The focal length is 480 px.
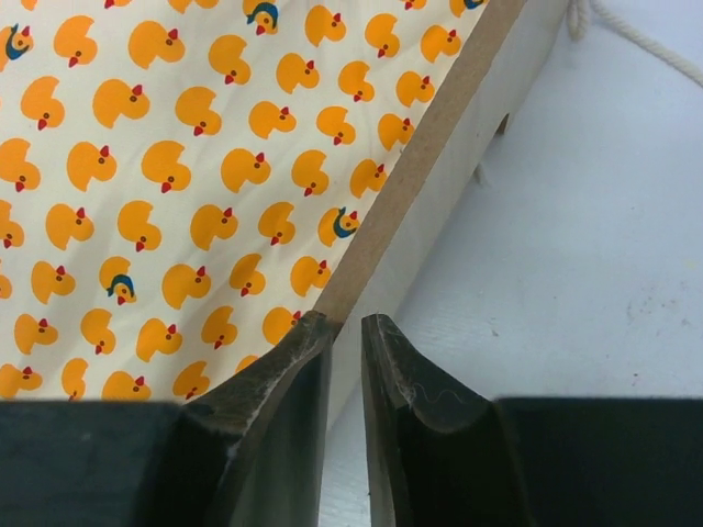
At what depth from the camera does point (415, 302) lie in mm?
304

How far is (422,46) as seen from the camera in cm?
18.3

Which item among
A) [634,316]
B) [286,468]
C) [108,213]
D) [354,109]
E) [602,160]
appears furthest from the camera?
[602,160]

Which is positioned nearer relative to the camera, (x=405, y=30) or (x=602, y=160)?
(x=405, y=30)

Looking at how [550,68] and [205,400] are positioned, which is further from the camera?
[550,68]

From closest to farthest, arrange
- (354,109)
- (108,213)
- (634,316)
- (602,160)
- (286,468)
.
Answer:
(286,468) → (108,213) → (354,109) → (634,316) → (602,160)

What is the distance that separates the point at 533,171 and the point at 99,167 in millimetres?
252

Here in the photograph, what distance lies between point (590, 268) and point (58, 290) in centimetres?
27.6

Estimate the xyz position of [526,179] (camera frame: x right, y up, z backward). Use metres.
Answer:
(0.113, 0.054, -0.306)

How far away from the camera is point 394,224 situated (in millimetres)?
157

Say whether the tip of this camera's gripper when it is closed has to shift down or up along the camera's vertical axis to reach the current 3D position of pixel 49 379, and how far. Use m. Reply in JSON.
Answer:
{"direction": "down", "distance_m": 0.025}

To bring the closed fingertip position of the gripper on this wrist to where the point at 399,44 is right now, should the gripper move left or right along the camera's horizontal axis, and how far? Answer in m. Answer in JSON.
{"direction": "right", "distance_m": 0.020}

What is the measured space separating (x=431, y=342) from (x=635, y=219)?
0.479 ft

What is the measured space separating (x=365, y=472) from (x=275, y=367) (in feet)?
0.726

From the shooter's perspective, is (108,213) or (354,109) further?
(354,109)

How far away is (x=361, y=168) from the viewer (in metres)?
0.180

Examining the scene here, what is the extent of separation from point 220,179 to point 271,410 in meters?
0.106

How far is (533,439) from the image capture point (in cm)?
3.2

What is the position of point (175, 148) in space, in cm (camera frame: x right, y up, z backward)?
(-5.8, 3.7, -15.6)

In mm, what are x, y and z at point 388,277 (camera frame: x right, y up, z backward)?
(14, -5, -184)

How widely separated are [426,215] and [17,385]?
6.68 inches

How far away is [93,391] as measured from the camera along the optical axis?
171 mm

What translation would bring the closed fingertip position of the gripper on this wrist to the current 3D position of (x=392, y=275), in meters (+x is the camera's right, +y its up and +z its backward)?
(0.019, 0.013, -0.043)

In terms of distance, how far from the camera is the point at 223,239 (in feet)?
0.542

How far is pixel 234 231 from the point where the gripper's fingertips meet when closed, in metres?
0.051

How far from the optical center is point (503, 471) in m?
0.031

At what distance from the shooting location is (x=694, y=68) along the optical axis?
0.299 metres
